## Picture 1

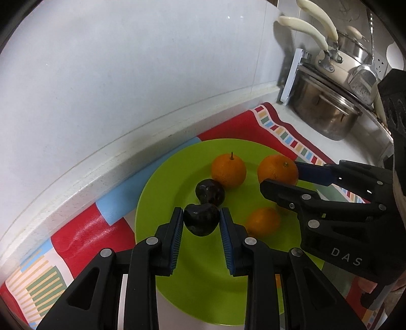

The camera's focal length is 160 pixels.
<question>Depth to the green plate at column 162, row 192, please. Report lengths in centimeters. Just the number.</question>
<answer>16</answer>
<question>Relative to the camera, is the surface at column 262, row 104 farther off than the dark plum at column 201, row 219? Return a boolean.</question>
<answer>True</answer>
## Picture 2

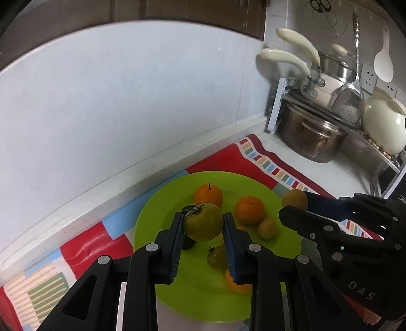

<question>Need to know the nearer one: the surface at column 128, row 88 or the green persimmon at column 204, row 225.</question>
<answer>green persimmon at column 204, row 225</answer>
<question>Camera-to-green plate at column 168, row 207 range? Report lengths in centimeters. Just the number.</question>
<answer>22</answer>
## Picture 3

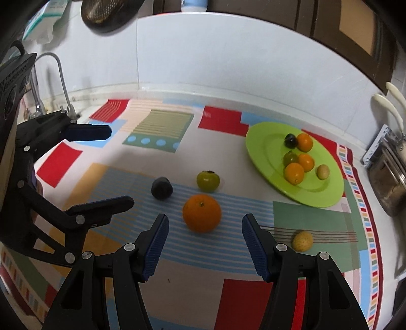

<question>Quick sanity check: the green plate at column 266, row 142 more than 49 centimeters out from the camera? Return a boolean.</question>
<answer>False</answer>
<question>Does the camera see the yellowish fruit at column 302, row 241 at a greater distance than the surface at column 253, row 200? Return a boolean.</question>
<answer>False</answer>
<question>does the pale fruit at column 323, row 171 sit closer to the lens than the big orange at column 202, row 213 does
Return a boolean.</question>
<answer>False</answer>
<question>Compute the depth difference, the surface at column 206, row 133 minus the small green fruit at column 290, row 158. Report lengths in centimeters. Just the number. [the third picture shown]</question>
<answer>6</answer>
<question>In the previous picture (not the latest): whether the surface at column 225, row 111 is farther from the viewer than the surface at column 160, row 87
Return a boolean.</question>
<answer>True</answer>
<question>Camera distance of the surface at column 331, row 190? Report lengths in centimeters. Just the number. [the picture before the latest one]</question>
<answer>28</answer>
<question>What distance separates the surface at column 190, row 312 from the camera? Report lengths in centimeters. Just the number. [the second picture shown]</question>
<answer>11</answer>
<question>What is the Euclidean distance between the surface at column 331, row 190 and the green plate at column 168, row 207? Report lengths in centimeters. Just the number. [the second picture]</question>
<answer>34</answer>
